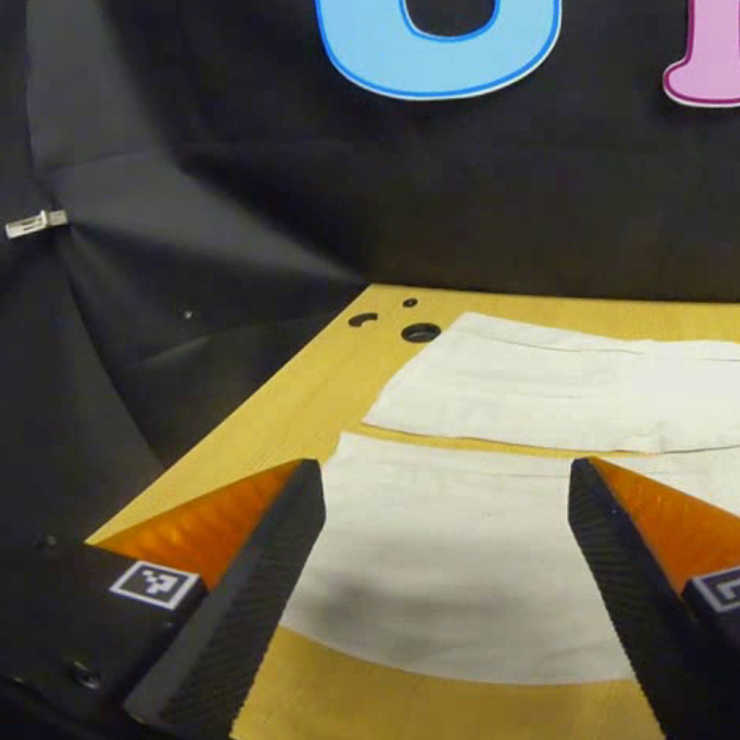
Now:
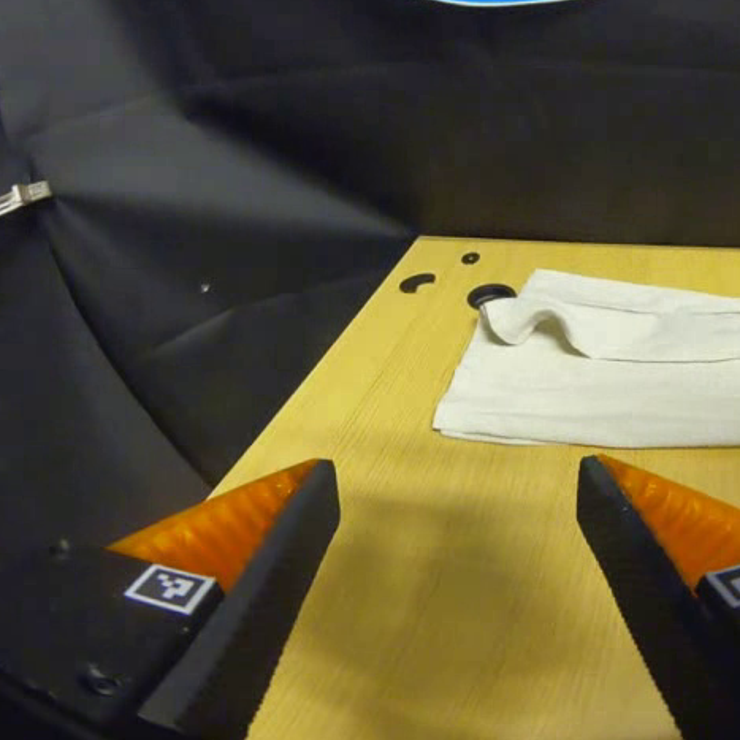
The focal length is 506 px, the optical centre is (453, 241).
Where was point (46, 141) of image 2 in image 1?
[68, 177]
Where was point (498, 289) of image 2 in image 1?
[428, 327]
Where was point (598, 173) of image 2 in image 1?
[510, 233]
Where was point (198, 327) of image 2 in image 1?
[180, 345]
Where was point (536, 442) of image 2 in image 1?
[427, 438]
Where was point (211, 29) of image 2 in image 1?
[209, 100]
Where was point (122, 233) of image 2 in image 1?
[124, 261]
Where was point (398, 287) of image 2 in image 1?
[347, 322]
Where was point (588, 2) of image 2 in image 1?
[492, 96]
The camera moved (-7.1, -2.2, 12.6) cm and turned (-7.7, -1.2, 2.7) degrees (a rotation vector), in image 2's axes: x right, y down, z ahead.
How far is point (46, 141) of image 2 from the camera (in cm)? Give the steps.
Match in image 1: (68, 177)
Lens distortion: too large to triangulate
Depth by eye ≈ 46.9 cm
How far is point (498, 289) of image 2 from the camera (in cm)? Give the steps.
Match in image 1: (428, 327)
Lens distortion: too large to triangulate
Depth by eye ≈ 56.7 cm
